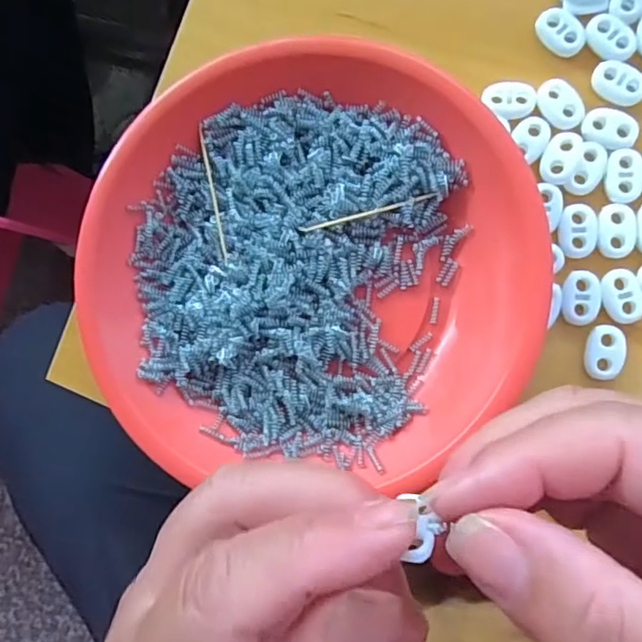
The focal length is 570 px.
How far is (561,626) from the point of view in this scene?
10.6 centimetres

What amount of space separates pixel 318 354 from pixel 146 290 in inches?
3.29

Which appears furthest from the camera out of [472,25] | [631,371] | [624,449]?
[472,25]

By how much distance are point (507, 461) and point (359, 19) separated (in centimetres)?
22.5

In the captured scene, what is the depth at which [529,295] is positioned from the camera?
22.3 cm

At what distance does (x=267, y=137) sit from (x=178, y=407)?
126mm

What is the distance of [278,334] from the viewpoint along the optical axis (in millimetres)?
248

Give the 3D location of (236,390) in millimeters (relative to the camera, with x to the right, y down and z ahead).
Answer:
(-38, 31, 254)

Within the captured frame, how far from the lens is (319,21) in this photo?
0.260 metres

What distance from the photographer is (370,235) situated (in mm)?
249

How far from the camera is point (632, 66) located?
0.234m

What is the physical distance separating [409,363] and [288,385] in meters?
0.054

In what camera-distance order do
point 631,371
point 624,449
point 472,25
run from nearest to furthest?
point 624,449
point 631,371
point 472,25

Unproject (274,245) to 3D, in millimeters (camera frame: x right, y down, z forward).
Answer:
(-20, -33, 248)

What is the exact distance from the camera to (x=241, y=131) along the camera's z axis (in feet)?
0.825

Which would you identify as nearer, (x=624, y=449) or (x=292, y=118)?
(x=624, y=449)

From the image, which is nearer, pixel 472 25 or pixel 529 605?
pixel 529 605

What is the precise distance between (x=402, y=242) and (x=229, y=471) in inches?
5.56

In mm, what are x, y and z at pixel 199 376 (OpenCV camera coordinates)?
(-54, 25, 256)

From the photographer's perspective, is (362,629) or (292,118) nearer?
(362,629)

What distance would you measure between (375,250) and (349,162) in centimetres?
4.0

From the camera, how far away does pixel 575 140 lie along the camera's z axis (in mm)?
237

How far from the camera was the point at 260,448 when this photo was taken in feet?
0.809
